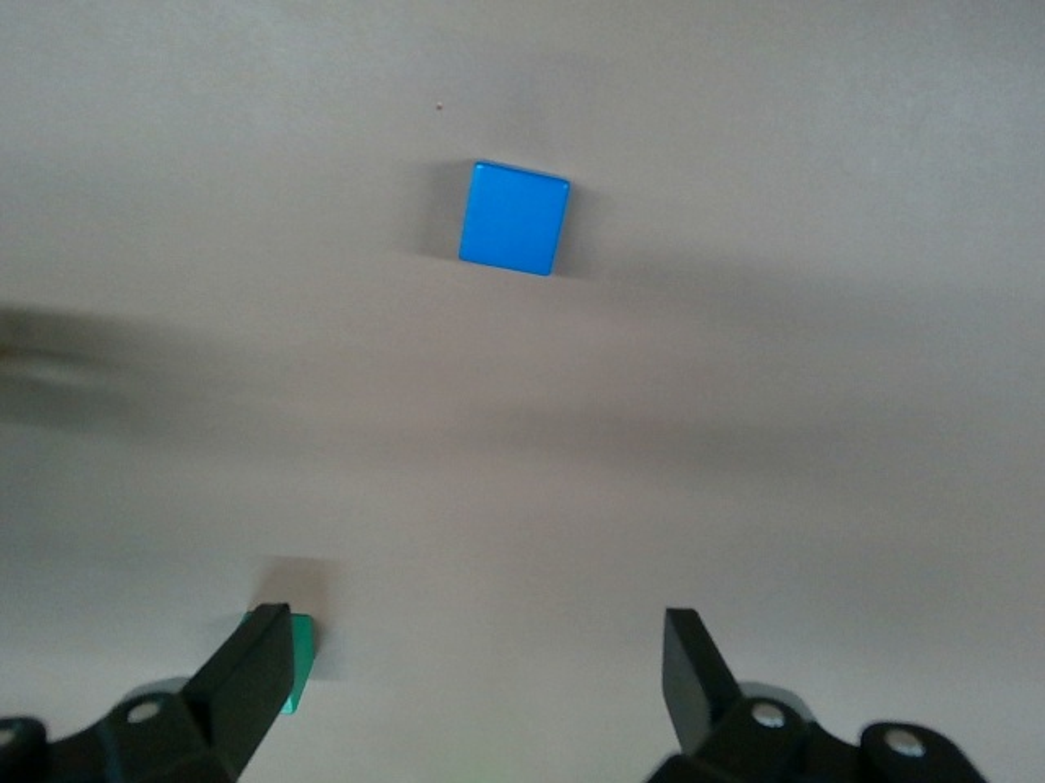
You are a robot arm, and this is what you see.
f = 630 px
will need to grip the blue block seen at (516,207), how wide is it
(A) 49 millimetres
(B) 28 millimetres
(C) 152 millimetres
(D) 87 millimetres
A
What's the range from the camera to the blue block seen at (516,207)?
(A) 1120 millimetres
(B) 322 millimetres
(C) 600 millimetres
B
